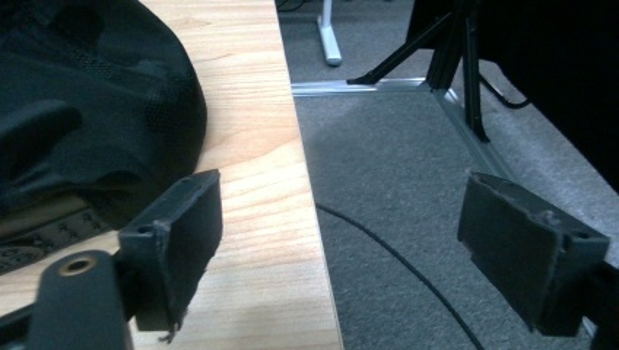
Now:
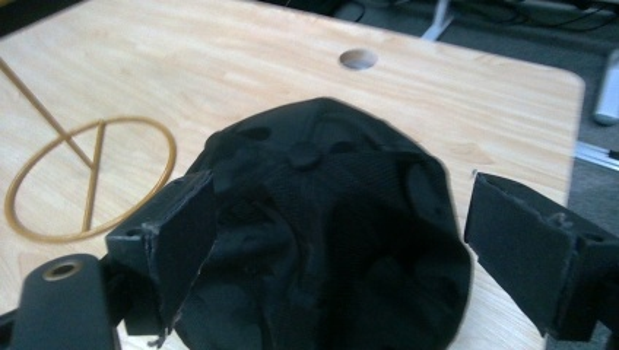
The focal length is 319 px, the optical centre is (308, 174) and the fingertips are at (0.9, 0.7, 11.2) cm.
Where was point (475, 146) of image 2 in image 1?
[189, 19]
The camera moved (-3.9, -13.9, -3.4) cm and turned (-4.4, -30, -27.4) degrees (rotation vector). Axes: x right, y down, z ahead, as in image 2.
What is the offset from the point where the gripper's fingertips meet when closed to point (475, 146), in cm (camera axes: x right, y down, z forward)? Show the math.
In image 1: (189, 19)
Lens distortion: small
Corrected for the turn = (189, 19) rotated by (4.4, 30, 27.4) degrees = (449, -12)
Disparity in y = -12 - 146 = -158 px
Pixels from centre = -12 - 174 = -186 px
Depth = (focal length * move down - pixels from centre * move ahead) / disparity = (319 * (-13.9) - (-186) * (-3.4)) / (-158) = (-4434.1 - 632.4) / (-158) = -5066.5 / (-158) = 32.1 cm
Right of the camera = (x - centre x) * depth / focal length = (475 - 308) * 32.1 / 319 = 16.8 cm
Down from the camera = (y - centre y) * depth / focal length = (146 - 174) * 32.1 / 319 = -2.8 cm
Offset = (right, down, depth) - fingertips = (16.8, -2.8, 32.1) - (0.9, 0.7, 11.2) = (15.9, -3.5, 20.9) cm
Would closing now pinch that exact spot? no
